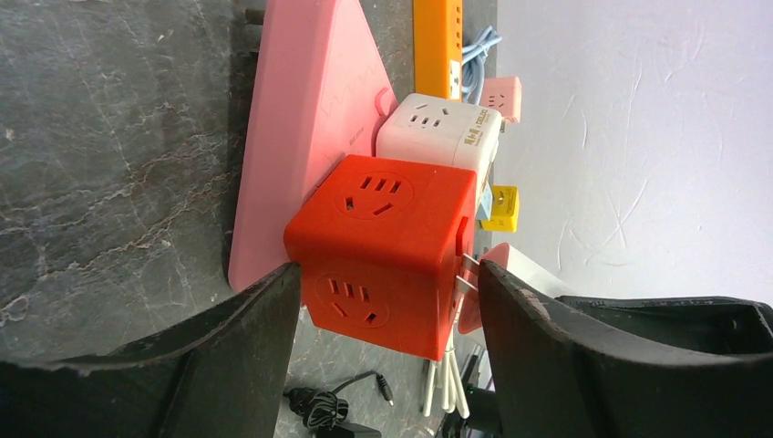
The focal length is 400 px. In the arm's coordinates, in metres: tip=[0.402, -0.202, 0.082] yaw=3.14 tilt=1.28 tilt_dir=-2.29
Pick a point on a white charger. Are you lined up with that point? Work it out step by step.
White charger: at (438, 131)
Going straight down, the gripper lands at: (387, 269)
Gap right in the image ≈ 0.057 m
Gap up in the image ≈ 0.058 m
Image right, in the arm's axes = (cos(yaw), sin(yaw)) = (cos(3.14), sin(3.14)) = (-1.000, 0.002)
Image up, in the arm's axes = (-sin(yaw), cos(yaw)) = (-0.002, -1.000)
Move = gap right * image right + gap up * image up = 0.057 * (-1.000, 0.002) + 0.058 * (-0.002, -1.000) = (-0.057, -0.058) m
Target = tip + move = (0.402, -0.202) + (-0.057, -0.058) = (0.345, -0.260) m
Length of the move = sqrt((-0.057)^2 + (-0.058)^2) = 0.081 m
Lined up (within 0.02 m)? 0.081 >= 0.02, so no
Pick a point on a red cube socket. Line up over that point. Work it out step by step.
Red cube socket: at (379, 233)
Going straight down, the gripper lands at: (387, 269)
Gap right in the image ≈ -0.016 m
Gap up in the image ≈ 0.015 m
Image right, in the arm's axes = (cos(yaw), sin(yaw)) = (cos(3.14), sin(3.14)) = (-1.000, 0.002)
Image up, in the arm's axes = (-sin(yaw), cos(yaw)) = (-0.002, -1.000)
Move = gap right * image right + gap up * image up = -0.016 * (-1.000, 0.002) + 0.015 * (-0.002, -1.000) = (0.016, -0.015) m
Target = tip + move = (0.402, -0.202) + (0.016, -0.015) = (0.418, -0.217) m
Length of the move = sqrt(0.016^2 + (-0.015)^2) = 0.022 m
Already lined up (within 0.02 m)? 0.022 >= 0.02, so no
